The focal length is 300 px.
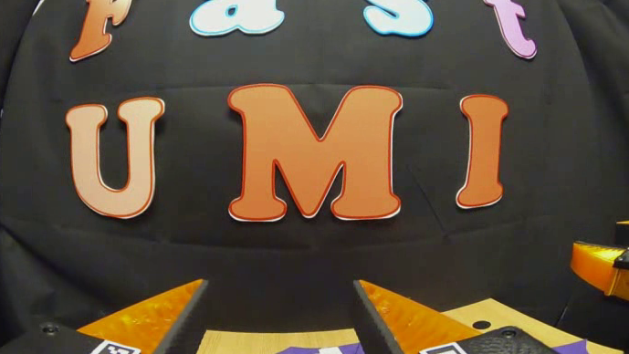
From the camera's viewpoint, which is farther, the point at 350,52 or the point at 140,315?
the point at 350,52

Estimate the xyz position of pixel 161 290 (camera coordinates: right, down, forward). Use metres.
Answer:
(-0.394, 0.354, 0.646)

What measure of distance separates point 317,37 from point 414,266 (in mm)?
674

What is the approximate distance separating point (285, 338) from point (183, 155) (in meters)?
0.604

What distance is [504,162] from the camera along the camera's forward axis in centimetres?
67.4

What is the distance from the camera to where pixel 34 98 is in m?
0.560

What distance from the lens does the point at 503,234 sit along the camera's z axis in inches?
27.55

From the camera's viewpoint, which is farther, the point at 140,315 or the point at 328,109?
the point at 328,109

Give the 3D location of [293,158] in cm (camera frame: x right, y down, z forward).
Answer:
(-4.4, -4.5, 62.0)

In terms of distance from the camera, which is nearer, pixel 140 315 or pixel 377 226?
pixel 140 315

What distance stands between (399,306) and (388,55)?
65.5 centimetres

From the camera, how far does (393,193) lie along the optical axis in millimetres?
647

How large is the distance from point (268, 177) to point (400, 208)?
0.310m

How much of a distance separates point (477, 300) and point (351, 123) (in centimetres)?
71.5

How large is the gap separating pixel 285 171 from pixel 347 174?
13.4cm

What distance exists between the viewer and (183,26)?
0.608 metres

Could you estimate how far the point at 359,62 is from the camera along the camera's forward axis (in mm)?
622

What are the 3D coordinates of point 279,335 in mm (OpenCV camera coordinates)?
(-80, 499, 694)

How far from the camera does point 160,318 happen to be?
0.097m

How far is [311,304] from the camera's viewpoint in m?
0.691

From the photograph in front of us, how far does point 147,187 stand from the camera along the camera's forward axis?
0.618 meters
